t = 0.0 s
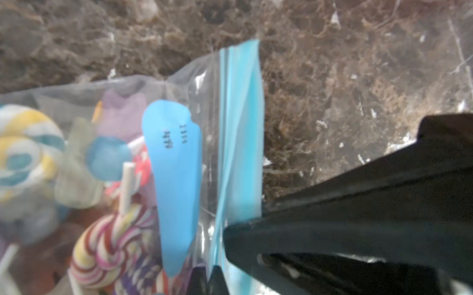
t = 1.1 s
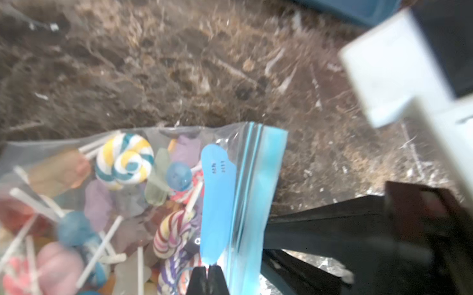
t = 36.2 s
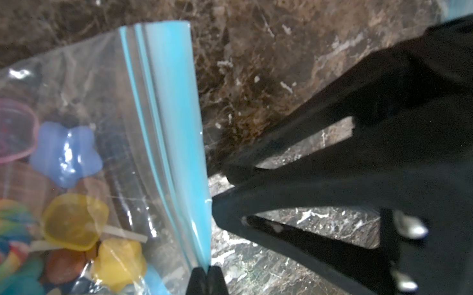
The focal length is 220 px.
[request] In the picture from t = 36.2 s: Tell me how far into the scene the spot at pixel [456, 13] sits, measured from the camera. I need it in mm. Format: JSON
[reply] {"result_mm": 197}
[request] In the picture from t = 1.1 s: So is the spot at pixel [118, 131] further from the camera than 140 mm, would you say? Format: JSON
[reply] {"result": false}
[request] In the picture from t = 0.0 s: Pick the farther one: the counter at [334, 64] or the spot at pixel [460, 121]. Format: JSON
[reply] {"result": "counter at [334, 64]"}
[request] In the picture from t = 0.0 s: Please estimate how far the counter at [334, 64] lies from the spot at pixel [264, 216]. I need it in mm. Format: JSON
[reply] {"result_mm": 89}
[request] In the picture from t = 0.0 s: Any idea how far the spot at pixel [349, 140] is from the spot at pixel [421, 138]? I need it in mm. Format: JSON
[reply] {"result_mm": 39}
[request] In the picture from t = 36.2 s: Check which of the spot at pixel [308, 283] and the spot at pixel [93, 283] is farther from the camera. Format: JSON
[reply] {"result": "spot at pixel [308, 283]"}
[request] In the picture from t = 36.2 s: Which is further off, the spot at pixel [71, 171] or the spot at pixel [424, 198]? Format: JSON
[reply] {"result": "spot at pixel [71, 171]"}
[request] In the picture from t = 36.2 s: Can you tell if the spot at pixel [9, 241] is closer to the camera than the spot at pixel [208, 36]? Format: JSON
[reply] {"result": true}
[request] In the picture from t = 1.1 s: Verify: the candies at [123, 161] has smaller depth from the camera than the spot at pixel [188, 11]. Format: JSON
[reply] {"result": true}
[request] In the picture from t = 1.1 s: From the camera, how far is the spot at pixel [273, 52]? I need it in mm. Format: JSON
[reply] {"result_mm": 160}
